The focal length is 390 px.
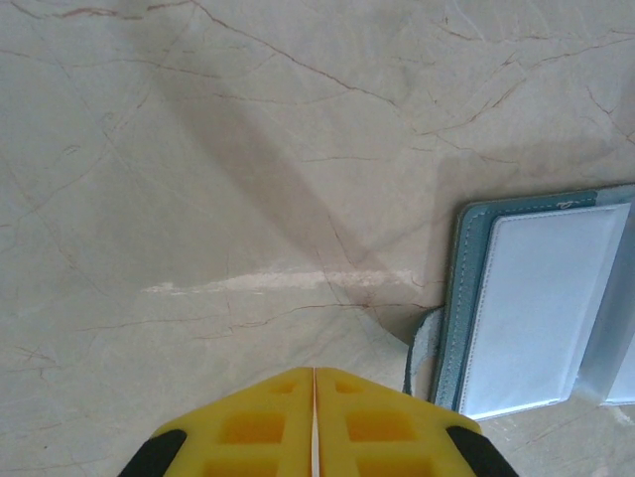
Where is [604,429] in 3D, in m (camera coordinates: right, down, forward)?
(0.165, 0.107, 0.217)

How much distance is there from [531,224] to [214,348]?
0.383ft

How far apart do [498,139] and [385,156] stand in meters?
0.04

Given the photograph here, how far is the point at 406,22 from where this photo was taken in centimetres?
10.6

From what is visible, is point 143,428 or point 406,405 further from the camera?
point 143,428

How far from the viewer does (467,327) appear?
0.486 ft

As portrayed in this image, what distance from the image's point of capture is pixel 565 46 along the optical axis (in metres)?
0.12

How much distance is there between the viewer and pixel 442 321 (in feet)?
0.49

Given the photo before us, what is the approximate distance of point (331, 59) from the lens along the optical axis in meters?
0.10

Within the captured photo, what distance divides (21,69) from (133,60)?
0.02 m

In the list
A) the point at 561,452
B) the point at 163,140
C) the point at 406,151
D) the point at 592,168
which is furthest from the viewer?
the point at 561,452

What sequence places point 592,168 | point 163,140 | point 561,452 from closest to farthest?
point 163,140
point 592,168
point 561,452

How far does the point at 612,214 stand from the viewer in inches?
5.63

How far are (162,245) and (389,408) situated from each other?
7.5cm

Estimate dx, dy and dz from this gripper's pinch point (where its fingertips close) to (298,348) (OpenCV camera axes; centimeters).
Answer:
(-0.6, 0.3, 4.4)

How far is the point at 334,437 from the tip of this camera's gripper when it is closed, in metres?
0.03

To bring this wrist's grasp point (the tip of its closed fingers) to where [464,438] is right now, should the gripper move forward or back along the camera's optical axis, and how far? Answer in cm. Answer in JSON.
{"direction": "back", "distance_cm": 3.3}

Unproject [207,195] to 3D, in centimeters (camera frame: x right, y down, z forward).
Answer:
(-2.9, -1.2, 10.8)

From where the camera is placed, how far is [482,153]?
0.13 meters

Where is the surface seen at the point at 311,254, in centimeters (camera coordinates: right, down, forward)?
(0.0, 0.5, 12.4)

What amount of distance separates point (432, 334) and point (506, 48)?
10.1 centimetres

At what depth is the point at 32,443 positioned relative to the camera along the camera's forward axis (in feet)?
0.40

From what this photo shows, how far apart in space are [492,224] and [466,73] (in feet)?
0.16

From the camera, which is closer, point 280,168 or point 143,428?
point 280,168

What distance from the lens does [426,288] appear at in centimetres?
14.3

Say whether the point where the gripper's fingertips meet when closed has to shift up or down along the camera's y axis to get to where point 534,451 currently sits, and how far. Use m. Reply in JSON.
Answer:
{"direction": "down", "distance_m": 0.078}

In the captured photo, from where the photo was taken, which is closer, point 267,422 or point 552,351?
point 267,422
